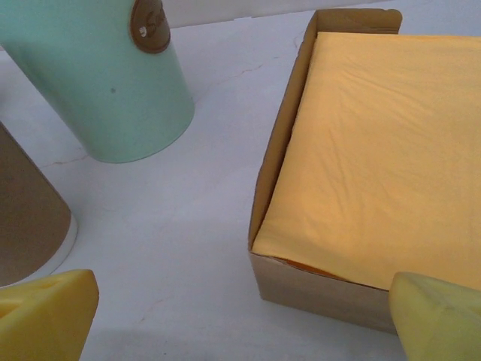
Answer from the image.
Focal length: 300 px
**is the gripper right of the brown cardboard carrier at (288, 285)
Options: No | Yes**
No

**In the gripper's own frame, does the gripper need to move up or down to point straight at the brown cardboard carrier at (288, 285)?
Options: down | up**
down

